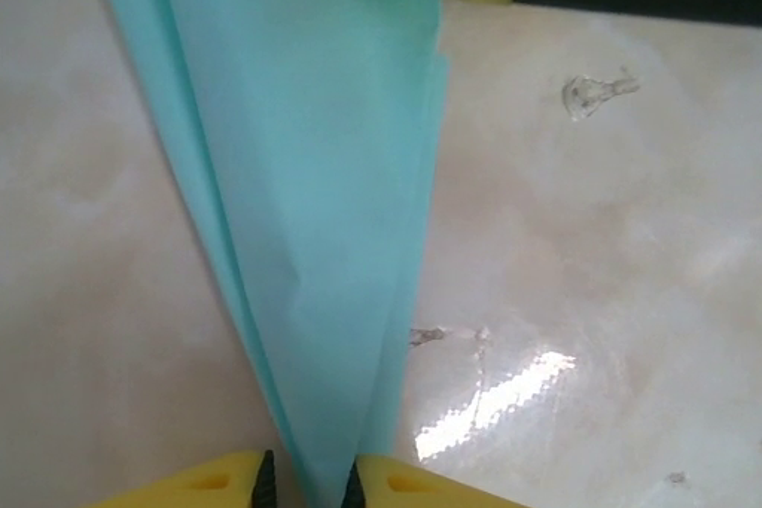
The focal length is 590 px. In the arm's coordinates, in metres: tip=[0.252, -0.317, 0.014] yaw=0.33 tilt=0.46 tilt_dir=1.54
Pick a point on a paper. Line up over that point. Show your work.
Paper: pixel (316, 203)
Going straight down, the gripper lands at: (310, 481)
Offset right in the image ≈ 0.000 m
Offset up in the image ≈ 0.044 m
Image right, in the arm's axes = (cos(yaw), sin(yaw)) = (cos(0.33), sin(0.33)) = (0.946, 0.324)
Image up, in the arm's axes = (-sin(yaw), cos(yaw)) = (-0.324, 0.946)
Move = offset right × image right + offset up × image up = 0.000 × (0.946, 0.324) + 0.044 × (-0.324, 0.946) = (-0.014, 0.042) m
Target = tip + move = (0.252, -0.317) + (-0.014, 0.042) = (0.238, -0.275) m
Distance to move = √((-0.014)² + 0.042²) = 0.044 m
Already lined up (within 0.02 m)? 0.044 ≥ 0.02, so no
